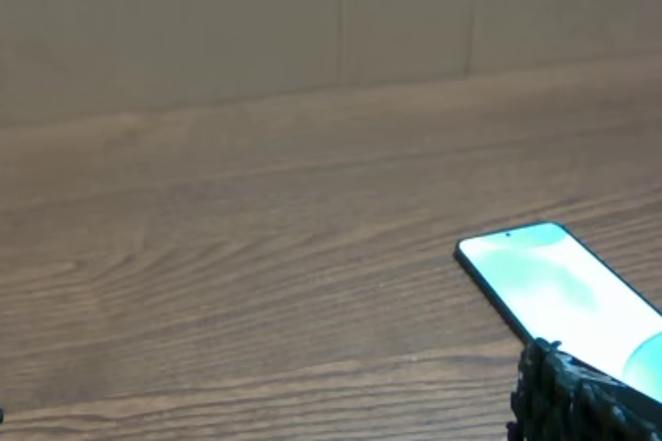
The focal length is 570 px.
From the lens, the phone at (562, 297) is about 31.9 centimeters away.
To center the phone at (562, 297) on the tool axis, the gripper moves 17.2 centimeters to the right and 13.1 centimeters down.
